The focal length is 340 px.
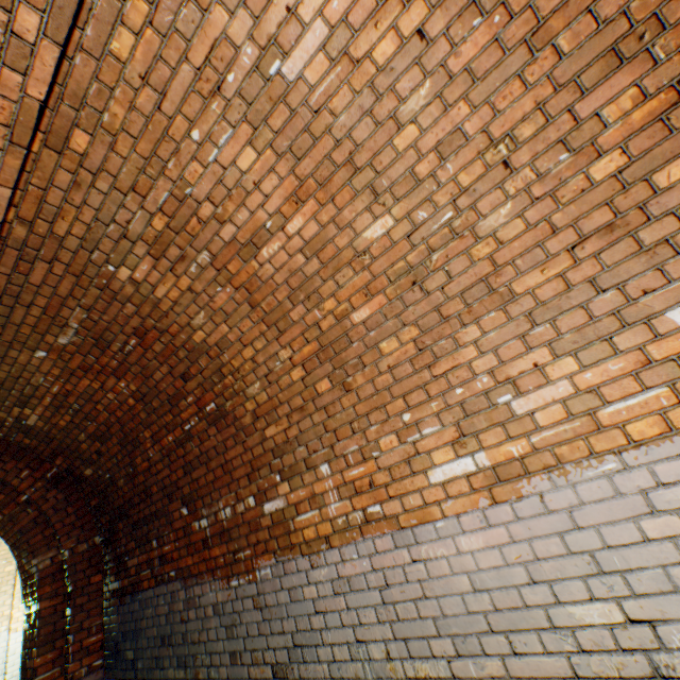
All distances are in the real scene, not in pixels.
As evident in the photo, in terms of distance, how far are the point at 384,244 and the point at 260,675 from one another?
134 inches

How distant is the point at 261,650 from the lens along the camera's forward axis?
2717mm

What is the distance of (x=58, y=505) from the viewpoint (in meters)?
4.65

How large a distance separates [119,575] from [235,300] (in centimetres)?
429

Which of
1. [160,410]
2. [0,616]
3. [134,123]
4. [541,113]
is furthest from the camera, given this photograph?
[0,616]

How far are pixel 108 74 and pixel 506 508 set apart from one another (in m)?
3.09

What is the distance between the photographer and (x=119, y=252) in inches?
101

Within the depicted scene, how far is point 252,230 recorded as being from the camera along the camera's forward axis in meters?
2.33

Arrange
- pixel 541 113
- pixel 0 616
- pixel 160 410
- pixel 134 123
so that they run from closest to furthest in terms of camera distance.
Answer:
pixel 541 113, pixel 134 123, pixel 160 410, pixel 0 616

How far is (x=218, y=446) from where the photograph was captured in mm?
3258

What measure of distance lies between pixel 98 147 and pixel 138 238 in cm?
61

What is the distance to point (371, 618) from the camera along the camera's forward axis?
2.18m

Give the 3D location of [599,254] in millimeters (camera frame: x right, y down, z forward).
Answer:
(1242, -409, 1625)

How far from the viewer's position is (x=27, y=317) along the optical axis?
3.00 metres

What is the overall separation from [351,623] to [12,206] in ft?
11.6

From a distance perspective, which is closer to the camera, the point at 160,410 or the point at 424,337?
the point at 424,337

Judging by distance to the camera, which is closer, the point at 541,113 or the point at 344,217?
the point at 541,113

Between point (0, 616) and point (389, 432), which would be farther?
point (0, 616)

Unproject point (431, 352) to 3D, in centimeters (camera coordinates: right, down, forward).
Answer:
(56, 8, 209)

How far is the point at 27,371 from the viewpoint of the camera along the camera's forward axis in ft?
11.7

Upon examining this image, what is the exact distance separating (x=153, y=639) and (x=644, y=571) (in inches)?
183

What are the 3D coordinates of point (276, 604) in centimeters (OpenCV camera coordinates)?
(-50, 209, 269)

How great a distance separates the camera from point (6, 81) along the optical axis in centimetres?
163
